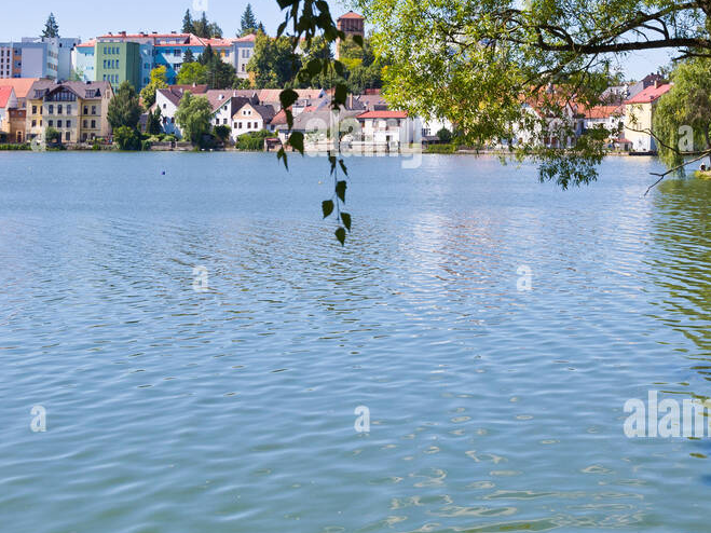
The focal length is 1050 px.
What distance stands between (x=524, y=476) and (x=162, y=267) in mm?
22134

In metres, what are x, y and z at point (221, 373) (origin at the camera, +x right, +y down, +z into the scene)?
(-2.37, 1.89, 18.86)

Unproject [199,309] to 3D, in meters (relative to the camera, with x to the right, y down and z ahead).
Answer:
(-3.79, 1.02, 25.69)

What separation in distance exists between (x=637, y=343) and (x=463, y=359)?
389 cm

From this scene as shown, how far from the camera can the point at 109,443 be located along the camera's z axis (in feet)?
48.3

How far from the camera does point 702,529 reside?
1146 cm

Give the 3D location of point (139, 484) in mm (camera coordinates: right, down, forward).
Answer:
(-2636, 2659, 13110)

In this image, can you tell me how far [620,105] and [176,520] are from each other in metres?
9.02

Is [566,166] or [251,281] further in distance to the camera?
[251,281]

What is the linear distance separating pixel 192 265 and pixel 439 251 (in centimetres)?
928

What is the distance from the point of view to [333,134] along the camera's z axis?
18.0 feet

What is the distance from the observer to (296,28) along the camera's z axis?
4598 millimetres

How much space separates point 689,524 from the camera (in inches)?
457

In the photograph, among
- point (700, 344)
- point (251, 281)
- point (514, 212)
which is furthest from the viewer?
point (514, 212)

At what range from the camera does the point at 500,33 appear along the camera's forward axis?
45.1 ft

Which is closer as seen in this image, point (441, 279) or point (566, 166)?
point (566, 166)

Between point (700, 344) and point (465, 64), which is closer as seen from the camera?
point (465, 64)

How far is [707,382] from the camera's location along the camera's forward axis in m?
18.2

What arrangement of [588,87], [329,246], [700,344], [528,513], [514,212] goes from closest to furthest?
[528,513] < [588,87] < [700,344] < [329,246] < [514,212]

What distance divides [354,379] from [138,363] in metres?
4.18

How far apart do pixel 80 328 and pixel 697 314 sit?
1407 centimetres

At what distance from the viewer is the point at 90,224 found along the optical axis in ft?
160

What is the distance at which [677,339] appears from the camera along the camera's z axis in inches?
858
